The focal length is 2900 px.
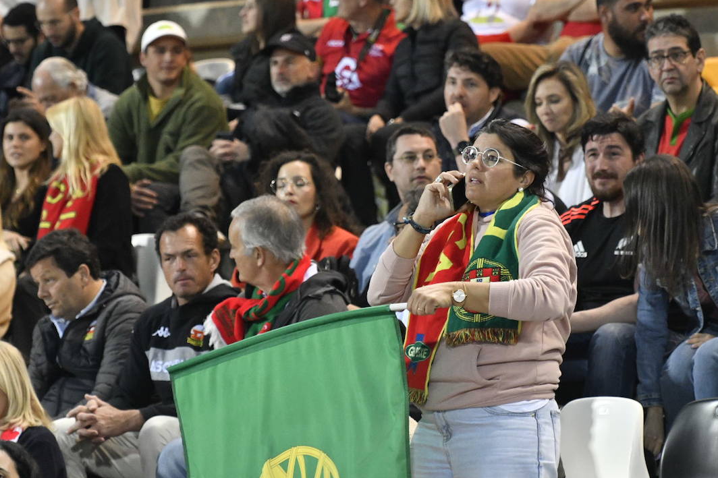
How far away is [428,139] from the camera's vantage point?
12.4 metres

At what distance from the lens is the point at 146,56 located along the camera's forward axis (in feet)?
52.9

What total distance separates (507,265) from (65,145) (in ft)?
24.1

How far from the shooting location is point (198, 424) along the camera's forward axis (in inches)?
298

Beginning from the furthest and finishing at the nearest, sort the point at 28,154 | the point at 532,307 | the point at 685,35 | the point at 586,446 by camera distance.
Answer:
the point at 28,154 > the point at 685,35 > the point at 586,446 > the point at 532,307

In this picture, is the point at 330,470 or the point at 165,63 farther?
the point at 165,63

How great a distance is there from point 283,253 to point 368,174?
4.87 m

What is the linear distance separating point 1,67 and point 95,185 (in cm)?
552

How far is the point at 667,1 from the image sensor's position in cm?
1746

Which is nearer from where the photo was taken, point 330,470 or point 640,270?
point 330,470

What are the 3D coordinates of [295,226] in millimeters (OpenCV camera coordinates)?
(-220, -42, 10089)

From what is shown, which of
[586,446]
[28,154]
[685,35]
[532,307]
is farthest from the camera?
[28,154]

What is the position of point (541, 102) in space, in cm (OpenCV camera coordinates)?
(81, -61, 1287)

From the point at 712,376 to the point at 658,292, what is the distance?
501mm

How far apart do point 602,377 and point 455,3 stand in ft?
25.1

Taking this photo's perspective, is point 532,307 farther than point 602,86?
No

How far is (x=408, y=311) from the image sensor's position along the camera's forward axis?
6.98 meters

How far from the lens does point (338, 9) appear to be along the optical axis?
56.0ft

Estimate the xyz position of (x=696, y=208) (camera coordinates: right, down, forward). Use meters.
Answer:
(1.19, -0.11, 10.18)

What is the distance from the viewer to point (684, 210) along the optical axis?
1011 cm

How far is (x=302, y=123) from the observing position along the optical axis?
14596mm

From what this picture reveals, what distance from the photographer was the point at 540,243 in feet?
23.5

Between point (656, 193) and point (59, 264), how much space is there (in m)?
3.20
